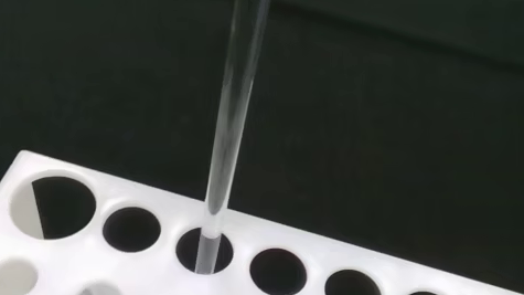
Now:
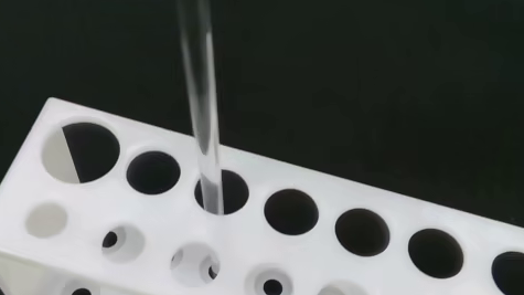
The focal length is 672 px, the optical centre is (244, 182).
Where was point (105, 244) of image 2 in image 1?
out of view
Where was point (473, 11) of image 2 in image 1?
[443, 82]
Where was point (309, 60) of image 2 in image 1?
[284, 124]
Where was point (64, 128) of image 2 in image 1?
[34, 183]
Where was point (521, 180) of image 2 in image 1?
[499, 247]
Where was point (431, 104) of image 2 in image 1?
[407, 170]
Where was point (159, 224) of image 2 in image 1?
[138, 283]
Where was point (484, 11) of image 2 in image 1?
[454, 82]
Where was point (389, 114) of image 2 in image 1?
[366, 179]
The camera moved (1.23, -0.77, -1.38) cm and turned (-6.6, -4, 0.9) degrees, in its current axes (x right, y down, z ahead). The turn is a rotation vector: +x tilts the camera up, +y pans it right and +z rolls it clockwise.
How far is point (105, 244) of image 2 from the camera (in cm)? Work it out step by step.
Match in image 1: out of view, so can't triangulate
Estimated depth ≈ 26.5 cm
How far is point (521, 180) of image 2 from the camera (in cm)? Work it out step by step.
Match in image 1: (499, 247)
Lens distortion: small
Corrected for the turn = (499, 247) rotated by (6.6, 4, -0.9) degrees = (553, 166)
Shift in x = 553 - 521 = 32 px
Pixels from centre = 553 - 244 = 309 px
Depth = (focal length * move right - pixels from centre * move ahead) / shift = (672 * 1.23 - 309 * (-1.38)) / 32 = (826.56 - (-426.42)) / 32 = 1252.98 / 32 = 39.2 cm
